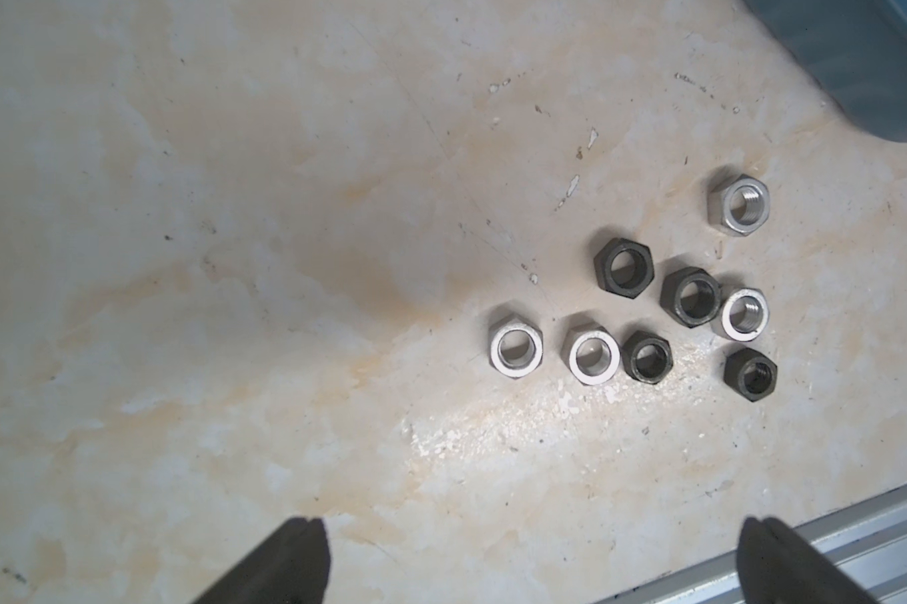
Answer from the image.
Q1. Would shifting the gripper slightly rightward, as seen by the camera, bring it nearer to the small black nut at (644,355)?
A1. yes

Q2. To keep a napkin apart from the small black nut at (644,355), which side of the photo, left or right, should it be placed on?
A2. left

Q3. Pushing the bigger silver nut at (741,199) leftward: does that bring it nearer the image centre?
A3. yes

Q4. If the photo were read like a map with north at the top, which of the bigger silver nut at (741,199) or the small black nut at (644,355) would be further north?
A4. the bigger silver nut

